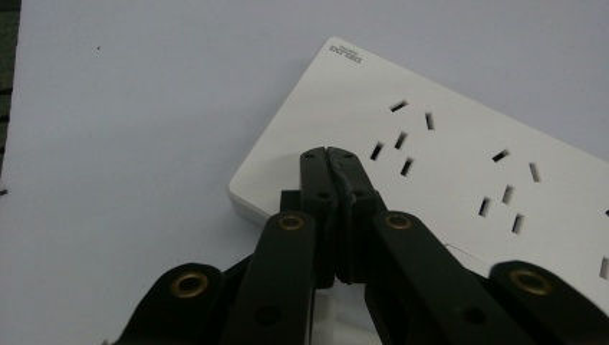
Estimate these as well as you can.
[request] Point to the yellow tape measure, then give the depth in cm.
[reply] not in frame
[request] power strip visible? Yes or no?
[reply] yes
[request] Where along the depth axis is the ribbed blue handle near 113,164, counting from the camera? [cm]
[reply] not in this picture
